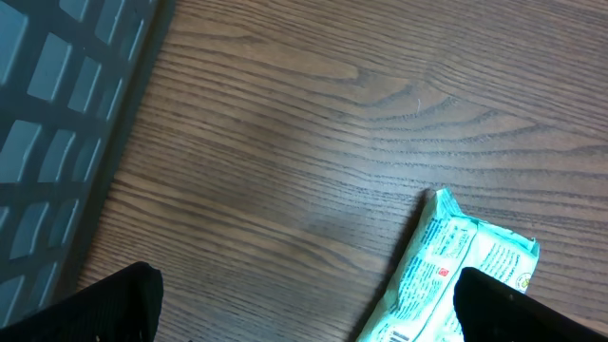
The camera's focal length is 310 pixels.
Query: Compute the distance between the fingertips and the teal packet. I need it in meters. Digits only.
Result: 0.127
